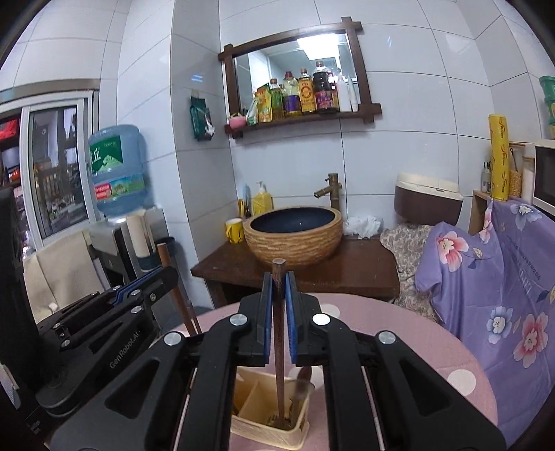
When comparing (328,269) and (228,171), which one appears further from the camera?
(228,171)

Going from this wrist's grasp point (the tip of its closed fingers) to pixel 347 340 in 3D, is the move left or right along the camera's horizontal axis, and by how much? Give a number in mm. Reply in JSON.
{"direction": "right", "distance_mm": 24}

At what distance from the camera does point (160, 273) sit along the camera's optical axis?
0.139 metres

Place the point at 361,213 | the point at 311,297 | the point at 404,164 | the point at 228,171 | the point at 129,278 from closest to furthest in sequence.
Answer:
the point at 311,297, the point at 129,278, the point at 404,164, the point at 361,213, the point at 228,171

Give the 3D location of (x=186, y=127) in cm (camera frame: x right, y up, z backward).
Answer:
(-39.1, 40.8, -77.7)

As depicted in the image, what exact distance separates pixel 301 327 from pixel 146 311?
8.3cm

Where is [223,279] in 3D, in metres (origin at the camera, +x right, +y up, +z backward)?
(-0.207, -0.209, -0.769)

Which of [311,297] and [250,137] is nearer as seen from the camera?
[311,297]

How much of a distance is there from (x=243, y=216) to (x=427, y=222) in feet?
2.835

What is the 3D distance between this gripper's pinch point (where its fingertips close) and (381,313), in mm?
453

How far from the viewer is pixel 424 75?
0.627m

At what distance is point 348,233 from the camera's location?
93.4 cm

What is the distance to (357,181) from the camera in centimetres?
92.8

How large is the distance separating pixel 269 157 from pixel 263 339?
103.8 cm

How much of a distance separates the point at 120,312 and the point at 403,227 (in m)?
0.900

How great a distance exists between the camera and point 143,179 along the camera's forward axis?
84.4 cm

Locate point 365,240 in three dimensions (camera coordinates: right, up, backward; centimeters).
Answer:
(37.8, -7.3, -87.0)

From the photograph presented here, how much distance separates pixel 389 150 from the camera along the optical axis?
827mm

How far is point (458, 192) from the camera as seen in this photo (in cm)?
61.5

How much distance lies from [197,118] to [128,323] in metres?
0.908

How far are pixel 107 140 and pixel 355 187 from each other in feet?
3.625

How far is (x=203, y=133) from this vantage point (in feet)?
2.673

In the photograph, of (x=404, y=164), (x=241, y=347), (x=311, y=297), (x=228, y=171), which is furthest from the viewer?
(x=228, y=171)

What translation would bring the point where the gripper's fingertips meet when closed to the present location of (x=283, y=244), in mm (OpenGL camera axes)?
(14, -26, -538)

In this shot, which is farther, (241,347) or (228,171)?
(228,171)

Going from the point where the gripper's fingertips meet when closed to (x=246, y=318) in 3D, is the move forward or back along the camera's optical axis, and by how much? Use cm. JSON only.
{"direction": "back", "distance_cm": 5.0}

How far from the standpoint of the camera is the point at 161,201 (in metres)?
0.855
